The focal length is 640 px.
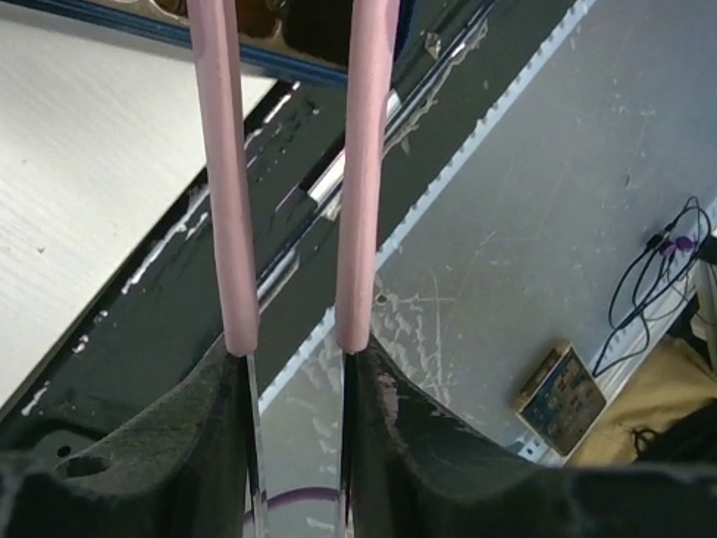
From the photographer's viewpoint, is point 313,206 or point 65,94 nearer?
point 65,94

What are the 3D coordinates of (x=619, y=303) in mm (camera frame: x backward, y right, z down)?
(-617, 243, 32)

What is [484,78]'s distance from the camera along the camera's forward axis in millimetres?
362

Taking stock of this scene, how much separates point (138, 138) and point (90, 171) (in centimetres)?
2.3

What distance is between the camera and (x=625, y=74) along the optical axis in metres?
0.454

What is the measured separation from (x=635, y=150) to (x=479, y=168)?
0.184 metres

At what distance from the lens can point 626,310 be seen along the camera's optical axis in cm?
63.3

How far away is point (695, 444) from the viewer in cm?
93.7

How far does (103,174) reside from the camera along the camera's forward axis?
0.248 metres

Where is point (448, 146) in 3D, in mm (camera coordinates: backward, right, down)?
(-369, 51, -71)

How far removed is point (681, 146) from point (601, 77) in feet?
0.545

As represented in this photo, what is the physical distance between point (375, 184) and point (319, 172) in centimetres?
22.2

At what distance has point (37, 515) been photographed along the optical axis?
0.035 meters

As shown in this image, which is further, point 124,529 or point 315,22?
point 315,22

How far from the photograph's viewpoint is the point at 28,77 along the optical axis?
0.703ft

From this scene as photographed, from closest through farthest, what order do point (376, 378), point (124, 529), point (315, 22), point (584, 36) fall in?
point (124, 529) < point (376, 378) < point (315, 22) < point (584, 36)

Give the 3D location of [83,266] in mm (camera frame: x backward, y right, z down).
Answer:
(-260, -117, -1)

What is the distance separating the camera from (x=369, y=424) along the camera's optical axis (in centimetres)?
9.1

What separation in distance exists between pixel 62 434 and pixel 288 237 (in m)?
0.142

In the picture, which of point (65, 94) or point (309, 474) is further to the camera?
point (309, 474)

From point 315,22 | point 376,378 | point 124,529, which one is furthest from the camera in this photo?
point 315,22

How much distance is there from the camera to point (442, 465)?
71 mm

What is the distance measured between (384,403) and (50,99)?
0.192m
